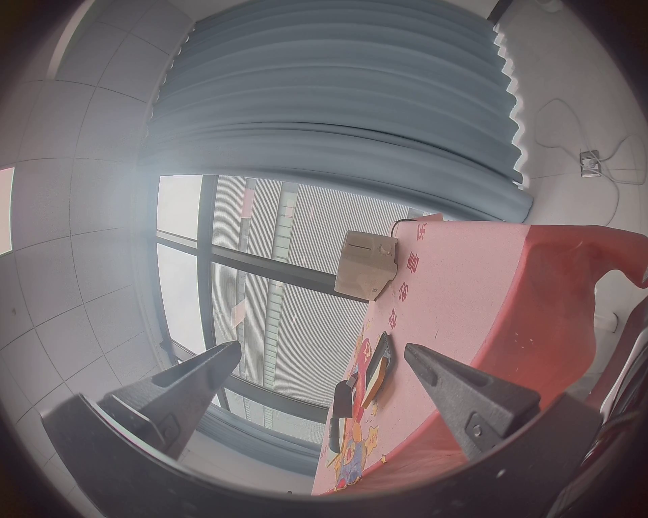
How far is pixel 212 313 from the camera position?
142.7 cm

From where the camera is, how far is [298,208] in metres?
1.01

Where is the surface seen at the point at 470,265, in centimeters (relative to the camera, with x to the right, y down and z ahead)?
(16.5, 0.7, 16.2)

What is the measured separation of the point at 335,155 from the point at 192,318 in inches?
76.02

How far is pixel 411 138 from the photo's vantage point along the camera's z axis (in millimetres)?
634

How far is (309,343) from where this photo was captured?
1296 millimetres

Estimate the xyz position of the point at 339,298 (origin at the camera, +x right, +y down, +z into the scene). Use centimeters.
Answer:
(9.9, 26.7, 115.1)

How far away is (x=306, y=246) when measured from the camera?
1066mm

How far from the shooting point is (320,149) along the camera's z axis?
66.2 cm

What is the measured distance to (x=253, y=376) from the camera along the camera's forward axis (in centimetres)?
153.8

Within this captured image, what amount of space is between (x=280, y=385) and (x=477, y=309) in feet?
6.29

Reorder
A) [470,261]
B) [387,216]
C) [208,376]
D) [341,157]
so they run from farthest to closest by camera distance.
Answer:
[387,216]
[341,157]
[470,261]
[208,376]

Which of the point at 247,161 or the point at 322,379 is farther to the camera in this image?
the point at 322,379

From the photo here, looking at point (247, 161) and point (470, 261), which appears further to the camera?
point (247, 161)

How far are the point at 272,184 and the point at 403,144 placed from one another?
2.518 ft

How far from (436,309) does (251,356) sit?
1734mm

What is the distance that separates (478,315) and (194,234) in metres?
1.61

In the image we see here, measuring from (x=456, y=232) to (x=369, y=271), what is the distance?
27.9 cm

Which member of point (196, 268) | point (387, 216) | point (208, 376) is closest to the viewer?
point (208, 376)

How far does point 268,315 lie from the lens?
1.29 metres

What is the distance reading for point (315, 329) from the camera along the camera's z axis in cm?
125.5

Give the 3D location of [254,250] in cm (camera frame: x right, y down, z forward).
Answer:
(-47.9, -6.2, 116.3)
